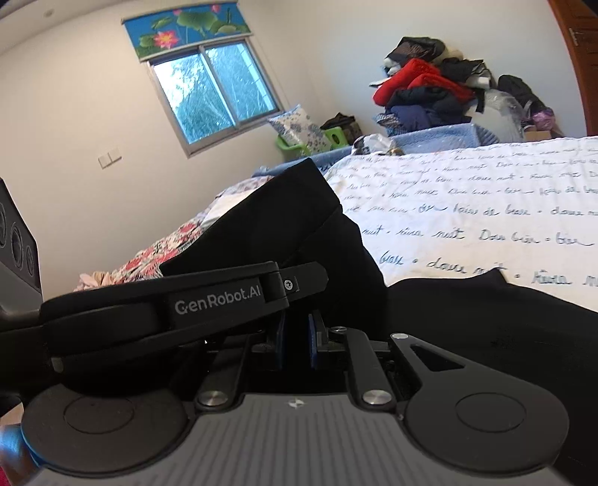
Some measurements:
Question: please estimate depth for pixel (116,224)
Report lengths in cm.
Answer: Pixel (116,224) sits about 189.0 centimetres away.

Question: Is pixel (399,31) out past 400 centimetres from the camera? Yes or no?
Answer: no

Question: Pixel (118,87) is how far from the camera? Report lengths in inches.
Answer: About 68.4 inches.

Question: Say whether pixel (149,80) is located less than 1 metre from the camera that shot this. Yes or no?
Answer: no

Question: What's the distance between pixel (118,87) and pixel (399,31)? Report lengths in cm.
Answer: ~249.4 centimetres

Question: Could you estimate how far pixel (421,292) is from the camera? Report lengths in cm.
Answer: 23.2 centimetres from the camera.

